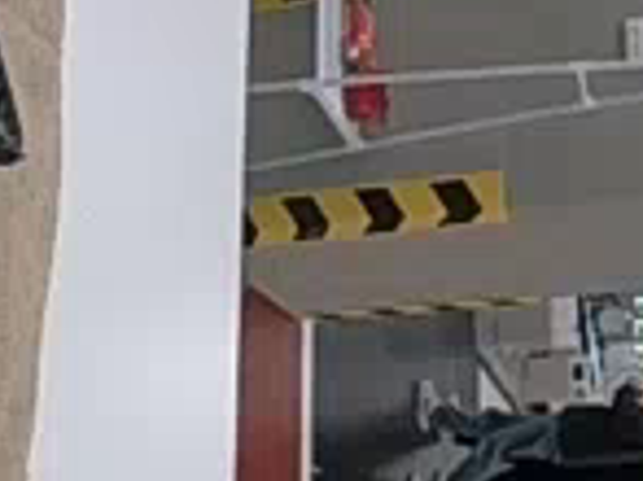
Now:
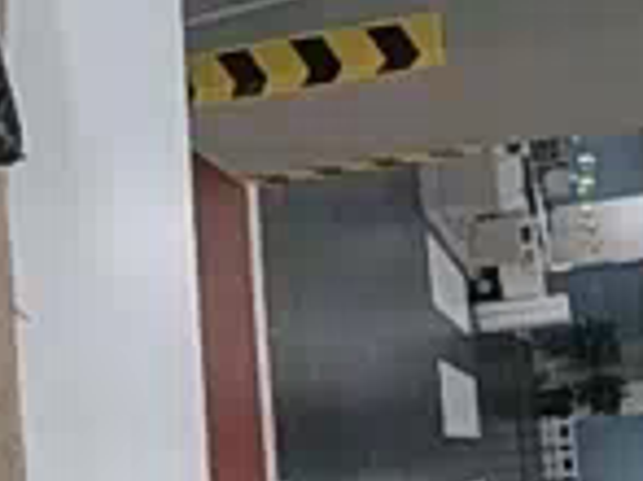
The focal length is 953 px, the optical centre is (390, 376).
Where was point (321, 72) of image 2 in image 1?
[383, 221]
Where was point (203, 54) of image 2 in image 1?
[266, 197]
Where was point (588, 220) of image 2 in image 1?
[641, 360]
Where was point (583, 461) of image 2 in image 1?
out of view
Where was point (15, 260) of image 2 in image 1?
out of view
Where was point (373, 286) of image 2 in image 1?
[422, 420]
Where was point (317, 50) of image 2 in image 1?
[380, 200]
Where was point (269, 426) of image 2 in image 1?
out of view
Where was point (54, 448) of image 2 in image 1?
out of view
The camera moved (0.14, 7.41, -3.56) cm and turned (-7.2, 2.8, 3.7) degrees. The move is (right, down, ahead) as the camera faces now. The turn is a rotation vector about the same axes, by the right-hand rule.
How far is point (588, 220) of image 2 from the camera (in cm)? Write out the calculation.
Same point in image 1: (641, 360)
Lens distortion: small
With the camera's turn undone = (641, 360) rotated by (7.2, -2.8, -3.7) degrees = (589, 226)
Shift in y = 226 − 220 = 6 px, too small to triangulate
Depth by eye ≈ 959.0 cm
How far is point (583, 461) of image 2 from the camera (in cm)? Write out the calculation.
Same point in image 1: out of view, so can't triangulate
Depth by eye ≈ 956.7 cm
